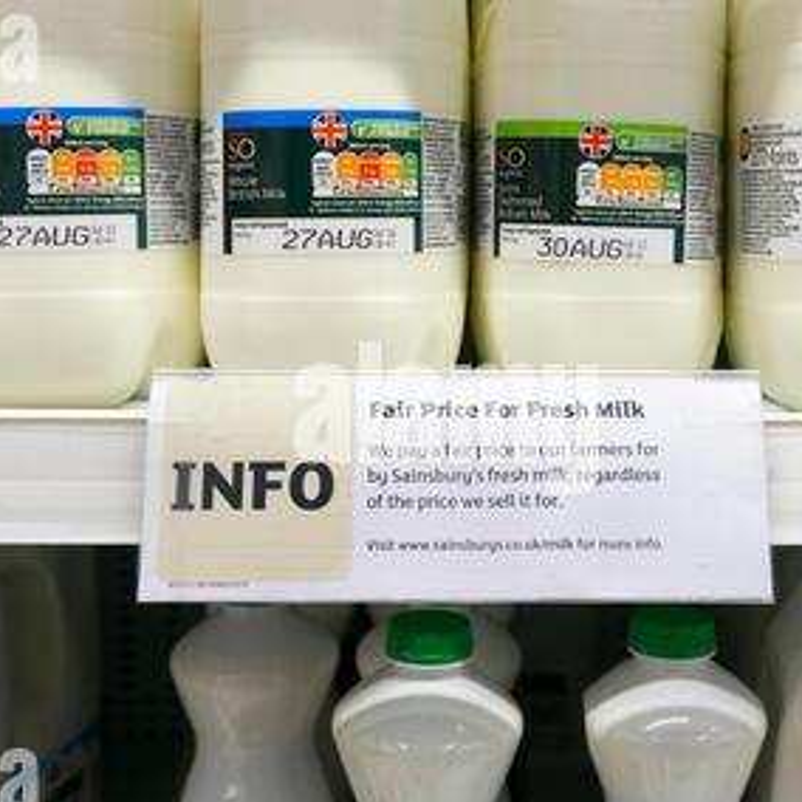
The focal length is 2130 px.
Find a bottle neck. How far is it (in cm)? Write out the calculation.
Pixel: (673, 665)
Edge pixels: (633, 659), (710, 665)
Size in the image = sqrt((710 - 633)^2 + (665 - 659)^2) = 77 px
Physical size ≈ 3.5 cm
Depth = focal length * physical size / size in the image = 2130 * 3.5 / 77 = 96.8 cm
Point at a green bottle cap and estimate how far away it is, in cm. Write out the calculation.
Pixel: (430, 639)
Edge pixels: (391, 639), (470, 639)
Size in the image = 470 - 391 = 79 px
Physical size ≈ 3.6 cm
Depth = focal length * physical size / size in the image = 2130 * 3.6 / 79 = 97.1 cm
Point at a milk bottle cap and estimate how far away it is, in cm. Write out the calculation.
Pixel: (670, 631)
Edge pixels: (628, 631), (713, 633)
Size in the image = sqrt((713 - 628)^2 + (633 - 631)^2) = 85 px
Physical size ≈ 3.9 cm
Depth = focal length * physical size / size in the image = 2130 * 3.9 / 85 = 97.7 cm
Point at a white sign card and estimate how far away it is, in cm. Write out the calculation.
Pixel: (458, 489)
Edge pixels: (148, 489), (763, 484)
Size in the image = sqrt((763 - 148)^2 + (489 - 484)^2) = 615 px
Physical size ≈ 26.1 cm
Depth = focal length * physical size / size in the image = 2130 * 26.1 / 615 = 90.4 cm
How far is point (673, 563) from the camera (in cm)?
90.0
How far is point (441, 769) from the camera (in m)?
0.978
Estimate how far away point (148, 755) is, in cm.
132.4
